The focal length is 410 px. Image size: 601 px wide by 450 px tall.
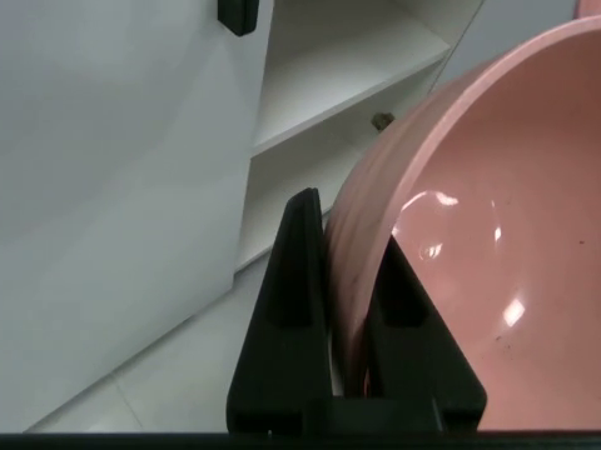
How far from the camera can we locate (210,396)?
674mm

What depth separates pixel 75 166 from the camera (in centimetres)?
25.1

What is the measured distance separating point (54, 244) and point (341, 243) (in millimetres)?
261

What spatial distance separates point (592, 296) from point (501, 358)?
4.4cm

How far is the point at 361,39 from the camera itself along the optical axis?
0.557 m

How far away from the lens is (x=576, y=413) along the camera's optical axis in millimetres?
158

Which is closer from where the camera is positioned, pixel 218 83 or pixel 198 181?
pixel 218 83

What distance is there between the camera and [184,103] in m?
0.276

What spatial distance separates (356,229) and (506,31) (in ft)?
1.853

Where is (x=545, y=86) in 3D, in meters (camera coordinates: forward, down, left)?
(0.124, -0.042, -0.074)

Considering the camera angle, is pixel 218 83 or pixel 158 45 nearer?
pixel 158 45

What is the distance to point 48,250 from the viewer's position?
0.947 ft

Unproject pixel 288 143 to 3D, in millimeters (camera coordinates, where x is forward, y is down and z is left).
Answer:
(809, -159, 23)

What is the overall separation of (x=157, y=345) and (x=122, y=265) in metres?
0.374

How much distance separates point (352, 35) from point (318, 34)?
4.8 centimetres

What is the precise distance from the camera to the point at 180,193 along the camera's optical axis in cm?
35.0

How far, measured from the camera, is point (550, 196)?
0.537 ft

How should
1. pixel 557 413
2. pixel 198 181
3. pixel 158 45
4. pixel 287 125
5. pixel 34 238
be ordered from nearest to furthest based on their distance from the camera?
pixel 557 413, pixel 158 45, pixel 34 238, pixel 198 181, pixel 287 125

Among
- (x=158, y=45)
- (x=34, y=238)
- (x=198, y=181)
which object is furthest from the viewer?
(x=198, y=181)

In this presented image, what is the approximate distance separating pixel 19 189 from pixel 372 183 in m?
0.223

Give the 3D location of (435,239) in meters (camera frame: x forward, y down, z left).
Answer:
(0.170, 0.006, -0.055)

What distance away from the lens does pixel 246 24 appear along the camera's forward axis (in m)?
0.236

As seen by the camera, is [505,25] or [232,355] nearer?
[505,25]
